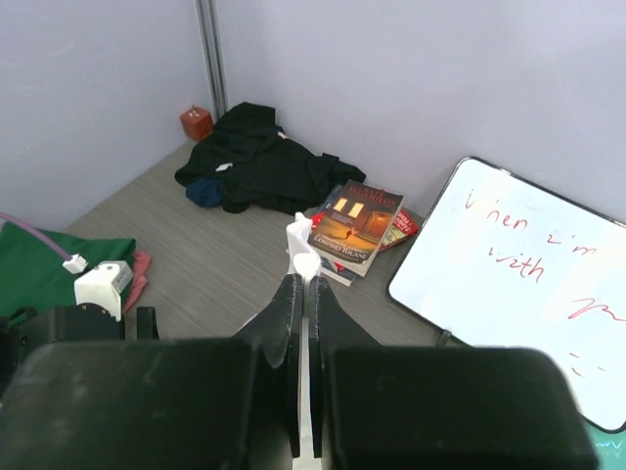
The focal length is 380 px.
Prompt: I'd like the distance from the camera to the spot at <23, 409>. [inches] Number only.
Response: 1.2

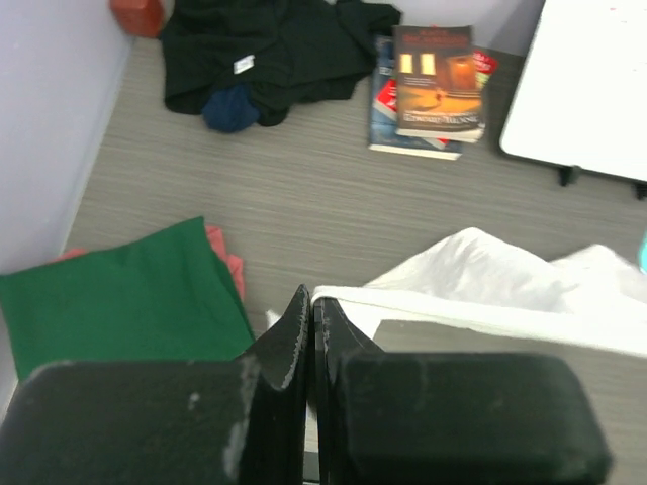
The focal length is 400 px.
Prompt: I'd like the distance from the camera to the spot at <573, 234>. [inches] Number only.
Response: 25.1

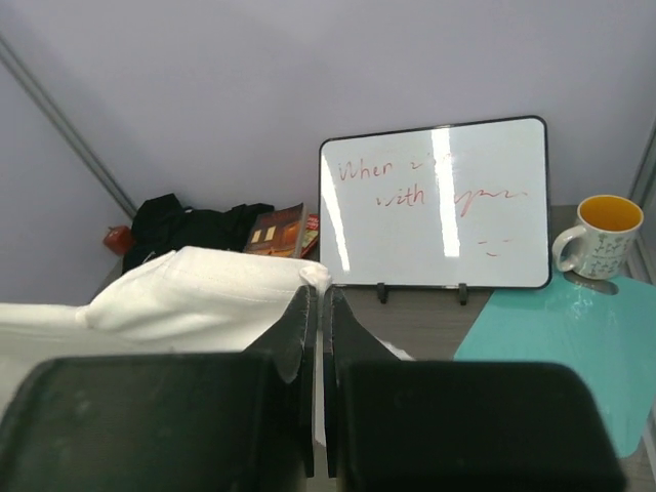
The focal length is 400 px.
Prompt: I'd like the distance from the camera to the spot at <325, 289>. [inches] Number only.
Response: 5.3

